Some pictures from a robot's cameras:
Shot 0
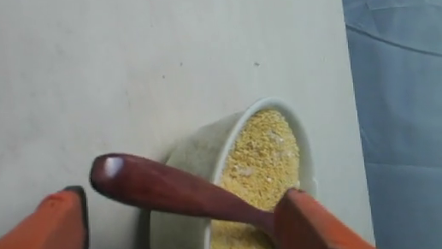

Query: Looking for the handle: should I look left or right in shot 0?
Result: Left.
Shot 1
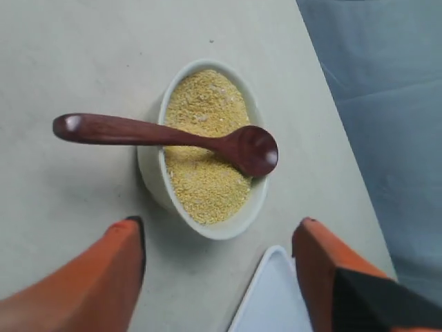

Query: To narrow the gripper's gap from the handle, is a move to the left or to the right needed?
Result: Left.
